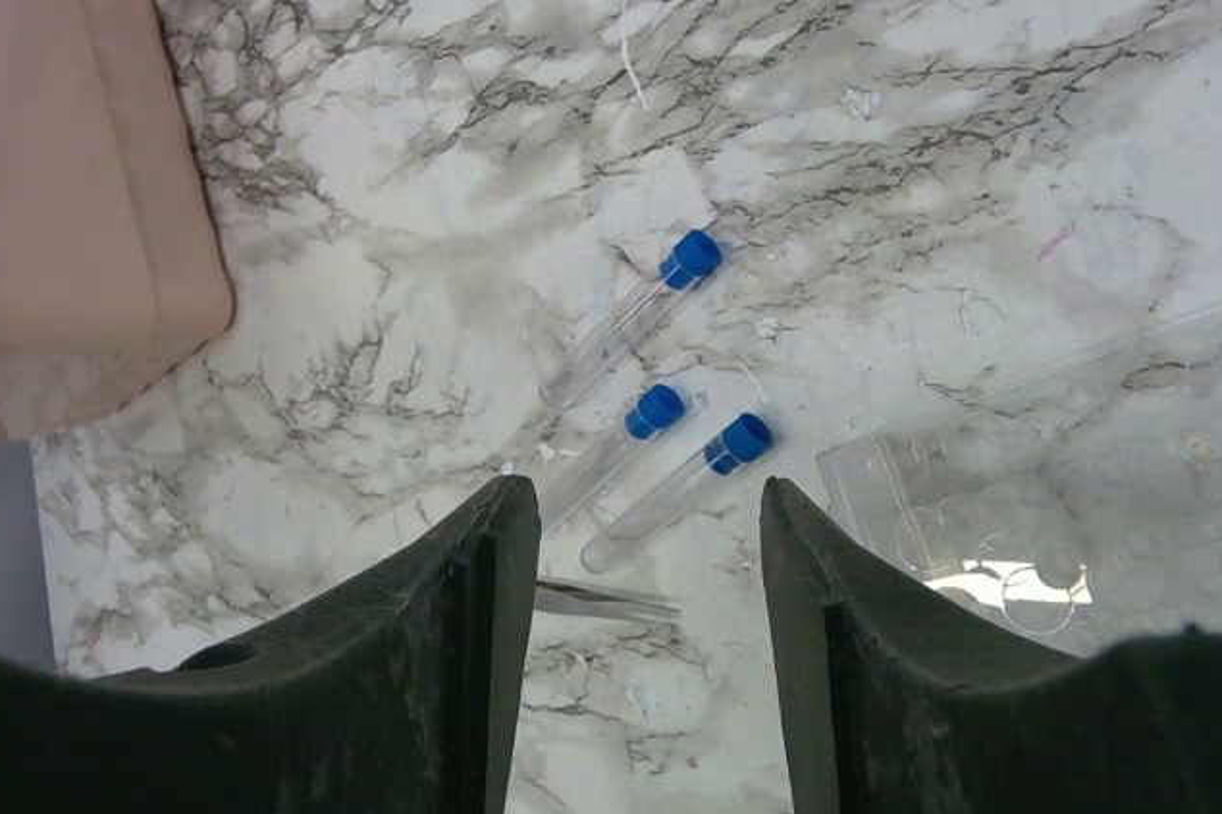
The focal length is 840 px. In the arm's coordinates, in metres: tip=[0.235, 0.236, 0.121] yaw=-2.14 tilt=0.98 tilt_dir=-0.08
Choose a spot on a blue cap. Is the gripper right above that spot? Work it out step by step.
Blue cap: pixel (690, 265)
Where the gripper would land: (873, 441)
Offset right in the image ≈ -0.052 m
Offset up in the image ≈ 0.052 m
Image right, in the arm's axes = (cos(yaw), sin(yaw)) = (cos(-2.14), sin(-2.14)) = (-0.539, -0.842)
Image up, in the arm's axes = (-sin(yaw), cos(yaw)) = (0.842, -0.539)
Move = offset right × image right + offset up × image up = -0.052 × (-0.539, -0.842) + 0.052 × (0.842, -0.539) = (0.072, 0.016) m
New position = tip + move = (0.235, 0.236) + (0.072, 0.016) = (0.307, 0.252) m
Distance to move = √(0.072² + 0.016²) = 0.074 m
Lined up (within 0.02 m)? 0.074 ≥ 0.02, so no
